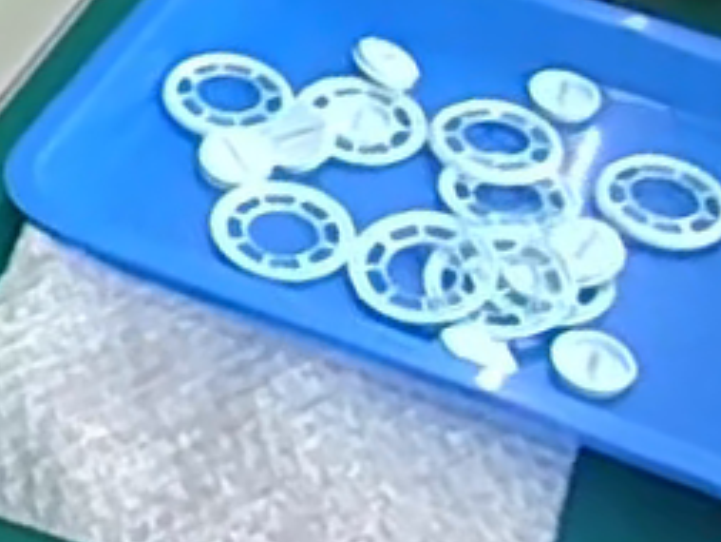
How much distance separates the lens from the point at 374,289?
0.723 meters

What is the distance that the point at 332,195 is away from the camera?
2.483ft

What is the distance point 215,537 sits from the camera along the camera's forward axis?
59.9cm

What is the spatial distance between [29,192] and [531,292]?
0.203 metres

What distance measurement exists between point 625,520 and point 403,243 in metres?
0.155

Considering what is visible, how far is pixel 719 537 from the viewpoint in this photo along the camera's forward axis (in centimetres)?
64.7

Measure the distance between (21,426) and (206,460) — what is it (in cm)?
6.5

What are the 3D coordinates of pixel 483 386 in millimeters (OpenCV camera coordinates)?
(44, 43, 678)

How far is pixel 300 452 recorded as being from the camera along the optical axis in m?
0.628

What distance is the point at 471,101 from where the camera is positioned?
817 millimetres

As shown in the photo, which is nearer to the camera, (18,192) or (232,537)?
(232,537)

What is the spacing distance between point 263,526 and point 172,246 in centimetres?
14.4

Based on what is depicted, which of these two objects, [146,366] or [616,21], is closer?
[146,366]

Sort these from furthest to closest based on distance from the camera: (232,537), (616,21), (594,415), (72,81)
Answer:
(616,21), (72,81), (594,415), (232,537)

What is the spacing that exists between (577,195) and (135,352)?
0.751 feet

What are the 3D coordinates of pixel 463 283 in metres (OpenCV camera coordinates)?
(0.040, 0.005, 0.728)

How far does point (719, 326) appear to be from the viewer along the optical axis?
28.49 inches

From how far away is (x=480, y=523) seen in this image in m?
0.626

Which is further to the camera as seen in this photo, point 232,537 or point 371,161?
point 371,161

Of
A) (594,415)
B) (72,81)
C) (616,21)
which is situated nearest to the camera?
(594,415)

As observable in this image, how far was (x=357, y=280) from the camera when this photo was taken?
2.379 feet

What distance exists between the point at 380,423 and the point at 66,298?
0.406 feet

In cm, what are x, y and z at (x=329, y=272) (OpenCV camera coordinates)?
(-1.3, 0.1, 72.2)
